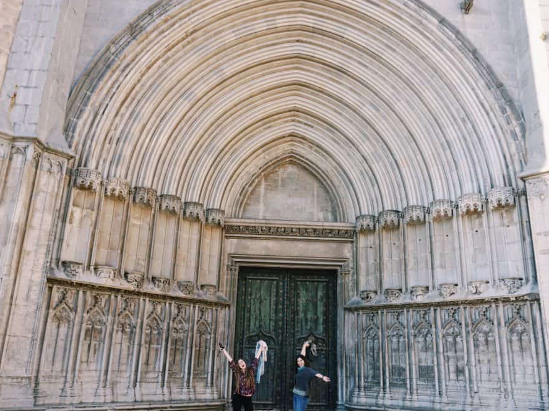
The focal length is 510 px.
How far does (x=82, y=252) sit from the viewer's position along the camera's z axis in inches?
275

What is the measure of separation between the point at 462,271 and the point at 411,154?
224 cm

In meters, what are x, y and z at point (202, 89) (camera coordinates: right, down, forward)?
(-1.23, -1.98, 8.68)

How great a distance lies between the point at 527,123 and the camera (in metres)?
7.38

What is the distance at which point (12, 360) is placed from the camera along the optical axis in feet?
19.0

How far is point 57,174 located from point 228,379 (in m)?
4.29

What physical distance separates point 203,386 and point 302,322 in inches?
81.9

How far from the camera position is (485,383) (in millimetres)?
6953

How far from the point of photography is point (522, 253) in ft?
23.0

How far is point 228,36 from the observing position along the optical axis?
8.63 meters

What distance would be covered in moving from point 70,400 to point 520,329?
5.98m

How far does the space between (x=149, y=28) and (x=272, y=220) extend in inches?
150

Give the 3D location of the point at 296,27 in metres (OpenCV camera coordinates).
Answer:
(0.39, -3.16, 8.99)

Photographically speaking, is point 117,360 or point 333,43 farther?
point 333,43

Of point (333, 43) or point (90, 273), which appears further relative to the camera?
point (333, 43)

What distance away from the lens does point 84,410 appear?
21.4 feet

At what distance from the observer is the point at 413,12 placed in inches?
327

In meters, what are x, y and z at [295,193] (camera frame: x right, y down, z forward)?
(0.41, -0.23, 9.81)

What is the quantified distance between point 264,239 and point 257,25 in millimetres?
3762

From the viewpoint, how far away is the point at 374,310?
8.43 metres

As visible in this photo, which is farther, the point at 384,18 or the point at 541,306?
the point at 384,18
